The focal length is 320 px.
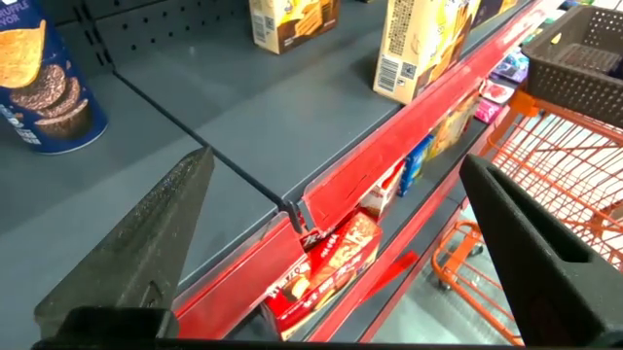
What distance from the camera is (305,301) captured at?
497 mm

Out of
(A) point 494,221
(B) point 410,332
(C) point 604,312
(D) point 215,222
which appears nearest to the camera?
(C) point 604,312

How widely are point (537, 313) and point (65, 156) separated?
32.9 centimetres

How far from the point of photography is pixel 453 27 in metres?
0.325

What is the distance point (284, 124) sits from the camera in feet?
0.948

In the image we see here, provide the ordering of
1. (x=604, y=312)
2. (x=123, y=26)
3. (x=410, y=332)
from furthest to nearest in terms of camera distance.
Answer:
(x=410, y=332), (x=123, y=26), (x=604, y=312)

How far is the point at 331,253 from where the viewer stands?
1.768 ft

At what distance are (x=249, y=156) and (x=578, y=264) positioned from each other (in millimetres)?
223

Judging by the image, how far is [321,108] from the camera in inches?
12.10

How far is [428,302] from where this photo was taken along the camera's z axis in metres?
1.061

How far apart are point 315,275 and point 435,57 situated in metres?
0.359

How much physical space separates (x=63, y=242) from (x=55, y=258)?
1.1cm

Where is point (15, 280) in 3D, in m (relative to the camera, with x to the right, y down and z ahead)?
(-0.183, 0.063, 0.197)

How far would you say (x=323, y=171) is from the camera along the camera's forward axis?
0.863 feet

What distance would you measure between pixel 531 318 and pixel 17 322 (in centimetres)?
25.0

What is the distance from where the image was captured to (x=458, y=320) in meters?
1.030

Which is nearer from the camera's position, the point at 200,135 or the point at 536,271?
the point at 536,271

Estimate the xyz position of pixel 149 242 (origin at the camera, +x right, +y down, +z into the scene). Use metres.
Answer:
(-0.041, 0.016, 0.081)

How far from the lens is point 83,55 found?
37.3 cm

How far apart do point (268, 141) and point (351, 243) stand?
332mm

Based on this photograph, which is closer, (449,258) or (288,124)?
(288,124)

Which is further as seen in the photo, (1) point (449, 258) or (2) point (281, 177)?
(1) point (449, 258)

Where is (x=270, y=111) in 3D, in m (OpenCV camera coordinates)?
(-0.037, -0.065, 0.301)
